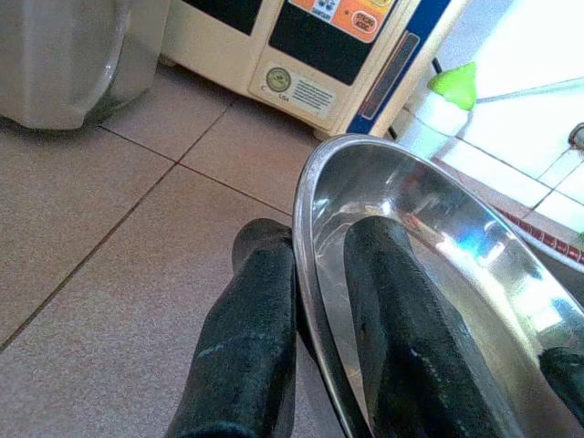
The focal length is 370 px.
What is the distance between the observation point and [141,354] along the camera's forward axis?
0.446ft

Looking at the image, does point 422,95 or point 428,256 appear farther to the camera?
point 422,95

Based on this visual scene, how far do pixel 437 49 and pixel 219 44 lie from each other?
164mm

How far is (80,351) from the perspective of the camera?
128mm

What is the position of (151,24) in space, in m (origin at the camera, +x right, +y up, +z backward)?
(-0.082, 0.112, -0.210)

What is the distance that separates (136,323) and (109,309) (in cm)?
1.2

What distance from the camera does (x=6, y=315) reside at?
12.7 cm

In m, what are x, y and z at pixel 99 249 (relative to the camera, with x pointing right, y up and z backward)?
(-0.086, -0.013, -0.162)

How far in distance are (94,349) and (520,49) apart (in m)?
0.488

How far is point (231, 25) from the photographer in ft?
0.884

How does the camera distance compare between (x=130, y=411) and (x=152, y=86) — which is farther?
(x=152, y=86)

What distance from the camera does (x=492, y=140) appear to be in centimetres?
47.0

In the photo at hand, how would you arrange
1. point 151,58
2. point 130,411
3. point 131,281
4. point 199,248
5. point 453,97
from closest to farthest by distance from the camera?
point 130,411 < point 131,281 < point 199,248 < point 151,58 < point 453,97

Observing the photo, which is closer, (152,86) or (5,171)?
(5,171)

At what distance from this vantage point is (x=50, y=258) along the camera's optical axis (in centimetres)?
14.9

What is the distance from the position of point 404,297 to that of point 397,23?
256 millimetres

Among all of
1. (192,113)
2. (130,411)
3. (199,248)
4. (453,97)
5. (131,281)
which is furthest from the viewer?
(453,97)

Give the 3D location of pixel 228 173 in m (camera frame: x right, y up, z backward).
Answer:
(-0.044, 0.031, -0.246)

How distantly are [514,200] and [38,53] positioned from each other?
21.48 inches

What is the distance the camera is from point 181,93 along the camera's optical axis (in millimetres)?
297

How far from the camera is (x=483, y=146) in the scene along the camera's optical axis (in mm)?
475

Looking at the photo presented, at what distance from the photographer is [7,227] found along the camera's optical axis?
0.152 meters

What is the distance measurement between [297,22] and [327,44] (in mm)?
26
